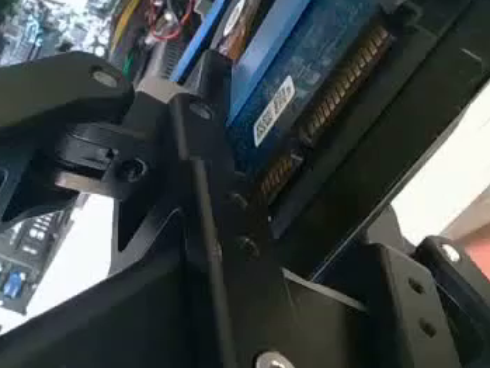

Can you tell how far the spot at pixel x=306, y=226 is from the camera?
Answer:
about 0.115m
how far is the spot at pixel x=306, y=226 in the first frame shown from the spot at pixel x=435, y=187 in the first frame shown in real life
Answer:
about 0.490m
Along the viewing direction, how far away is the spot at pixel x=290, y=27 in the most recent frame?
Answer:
about 0.126m
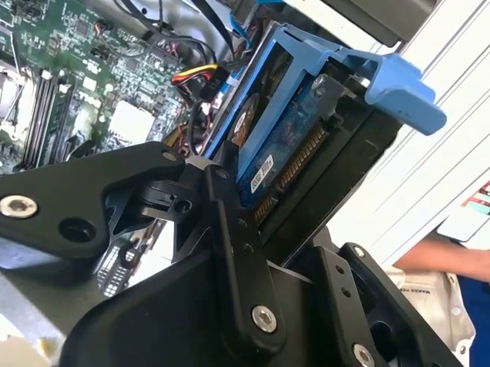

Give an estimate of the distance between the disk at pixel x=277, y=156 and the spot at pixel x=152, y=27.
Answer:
about 0.266m
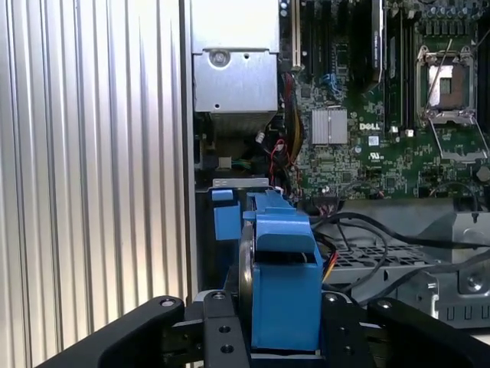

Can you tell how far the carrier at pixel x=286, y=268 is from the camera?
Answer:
about 0.105m
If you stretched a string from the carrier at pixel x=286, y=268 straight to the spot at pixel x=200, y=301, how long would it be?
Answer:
about 0.038m
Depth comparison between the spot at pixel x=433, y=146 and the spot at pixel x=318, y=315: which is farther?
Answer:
the spot at pixel x=433, y=146
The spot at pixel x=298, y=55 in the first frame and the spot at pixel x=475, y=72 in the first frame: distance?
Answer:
about 0.041m
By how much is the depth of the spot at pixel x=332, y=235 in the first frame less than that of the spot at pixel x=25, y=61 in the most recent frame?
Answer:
0.258m
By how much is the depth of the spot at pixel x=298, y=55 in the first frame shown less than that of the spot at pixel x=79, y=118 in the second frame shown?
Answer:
0.247m
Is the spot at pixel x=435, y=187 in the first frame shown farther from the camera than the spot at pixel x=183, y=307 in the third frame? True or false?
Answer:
true
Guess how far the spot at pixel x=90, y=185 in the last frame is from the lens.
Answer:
about 0.384m
